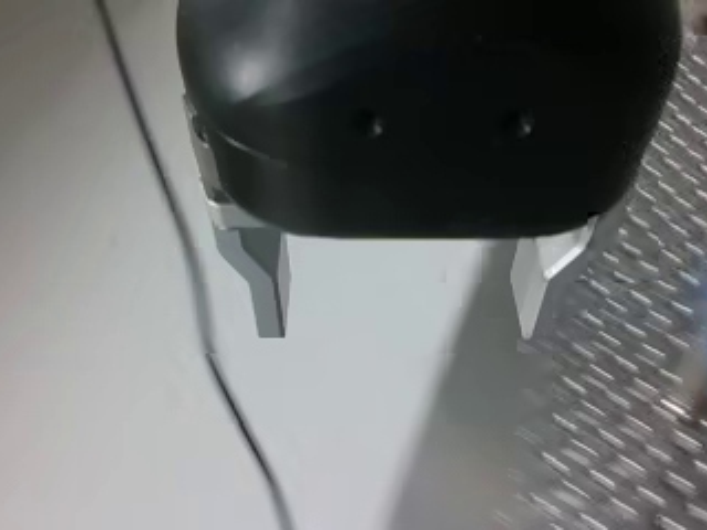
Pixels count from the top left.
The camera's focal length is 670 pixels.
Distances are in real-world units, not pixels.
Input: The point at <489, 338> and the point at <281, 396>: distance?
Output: 111 millimeters
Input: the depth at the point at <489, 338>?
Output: 344 millimeters
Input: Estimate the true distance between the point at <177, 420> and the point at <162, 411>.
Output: 11 millimeters
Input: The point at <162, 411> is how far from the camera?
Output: 351 millimeters
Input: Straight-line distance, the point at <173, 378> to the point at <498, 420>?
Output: 173 millimeters
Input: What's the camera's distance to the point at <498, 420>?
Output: 318 millimeters
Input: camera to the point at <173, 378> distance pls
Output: 363 millimeters
